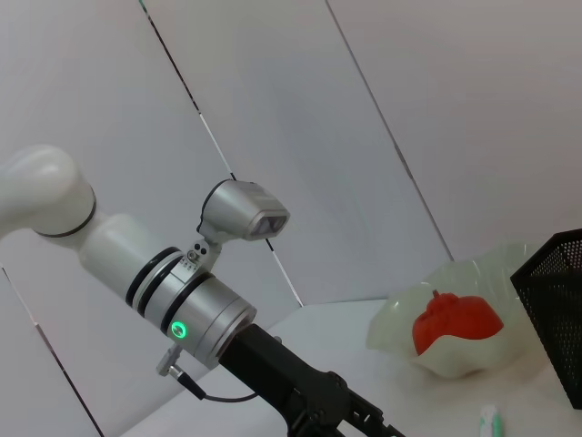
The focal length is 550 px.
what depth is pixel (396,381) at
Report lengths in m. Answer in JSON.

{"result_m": 0.574}

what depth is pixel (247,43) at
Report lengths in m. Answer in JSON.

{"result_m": 0.820}

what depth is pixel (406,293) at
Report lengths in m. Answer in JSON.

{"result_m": 0.645}

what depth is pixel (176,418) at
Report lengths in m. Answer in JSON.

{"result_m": 0.803}

